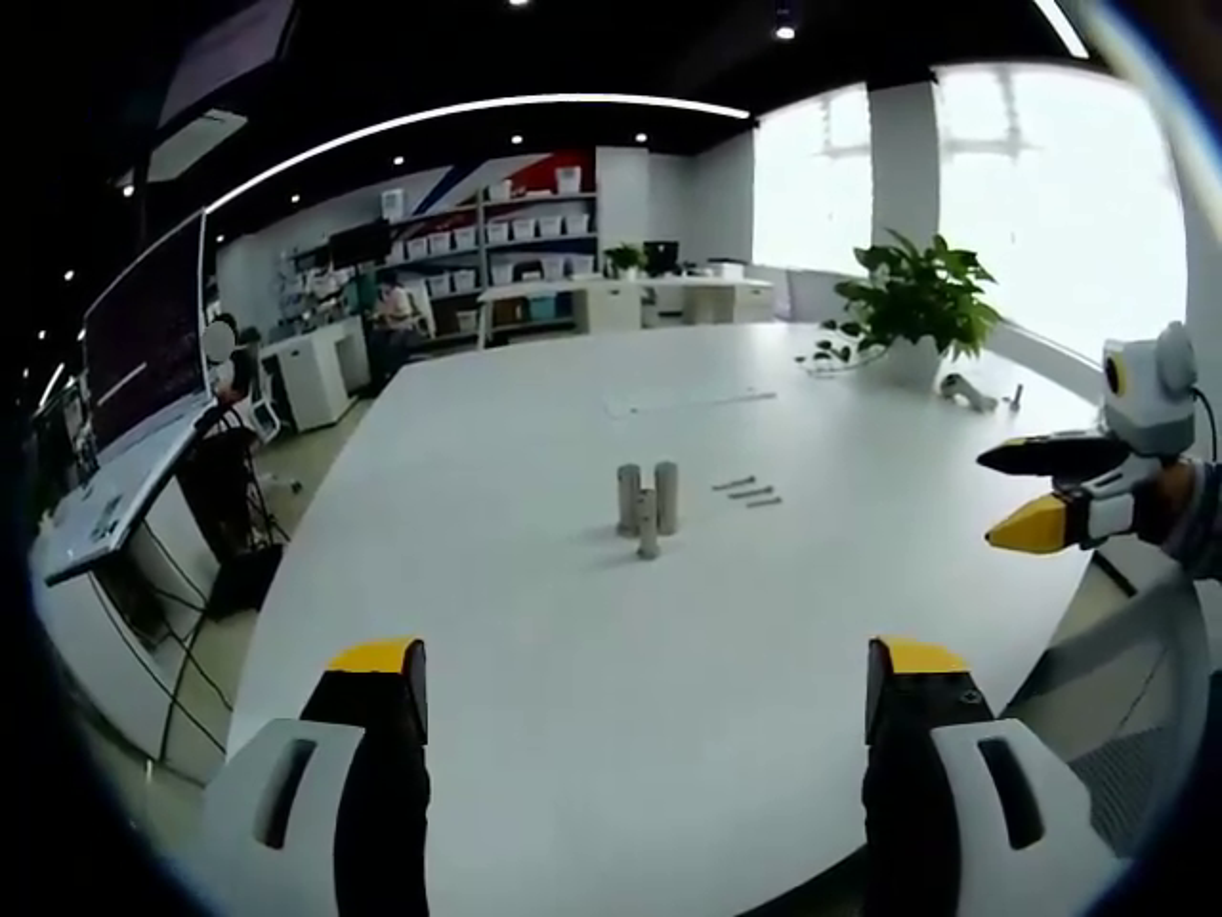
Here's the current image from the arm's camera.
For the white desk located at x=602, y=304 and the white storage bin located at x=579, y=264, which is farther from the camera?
The white storage bin, by depth.
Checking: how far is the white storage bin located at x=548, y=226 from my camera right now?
435.8 cm, roughly.
